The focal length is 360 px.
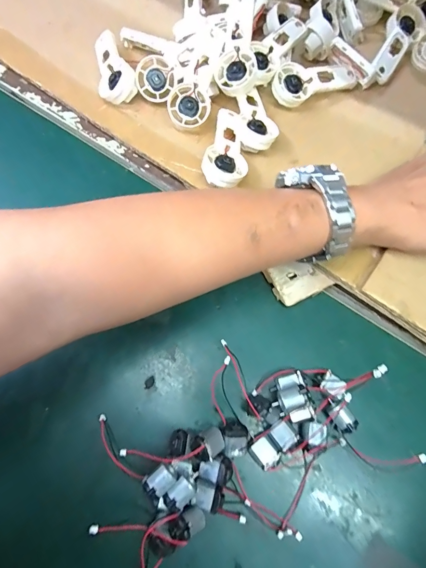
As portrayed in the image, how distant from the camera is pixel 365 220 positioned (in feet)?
0.85

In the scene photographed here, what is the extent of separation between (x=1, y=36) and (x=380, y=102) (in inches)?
16.28

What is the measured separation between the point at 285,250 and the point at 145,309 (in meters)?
0.10

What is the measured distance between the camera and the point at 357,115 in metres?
0.37

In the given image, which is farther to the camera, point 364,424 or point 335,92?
point 335,92

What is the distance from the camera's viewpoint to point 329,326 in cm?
31.5

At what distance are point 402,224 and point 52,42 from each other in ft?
1.33

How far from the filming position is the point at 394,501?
0.914 feet

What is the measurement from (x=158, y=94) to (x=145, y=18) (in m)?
0.16

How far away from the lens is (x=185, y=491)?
9.74 inches

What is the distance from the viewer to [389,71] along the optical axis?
0.37m

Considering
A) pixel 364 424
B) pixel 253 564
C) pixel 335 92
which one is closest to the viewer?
pixel 253 564

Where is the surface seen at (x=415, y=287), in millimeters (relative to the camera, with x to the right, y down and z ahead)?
(169, 3, 298)

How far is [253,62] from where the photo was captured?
12.99 inches

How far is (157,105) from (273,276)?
0.714 ft

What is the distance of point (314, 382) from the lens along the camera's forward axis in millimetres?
289

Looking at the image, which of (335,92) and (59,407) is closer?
(59,407)

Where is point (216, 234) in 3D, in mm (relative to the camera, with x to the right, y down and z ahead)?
(2, -29, 207)

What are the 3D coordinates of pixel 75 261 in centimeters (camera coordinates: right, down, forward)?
(-6.8, -1.1, 17.6)

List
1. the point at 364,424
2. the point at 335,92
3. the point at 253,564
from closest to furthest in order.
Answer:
1. the point at 253,564
2. the point at 364,424
3. the point at 335,92

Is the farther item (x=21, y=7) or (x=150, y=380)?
(x=21, y=7)

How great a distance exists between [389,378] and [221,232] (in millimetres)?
208

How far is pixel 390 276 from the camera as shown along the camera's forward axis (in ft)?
0.98
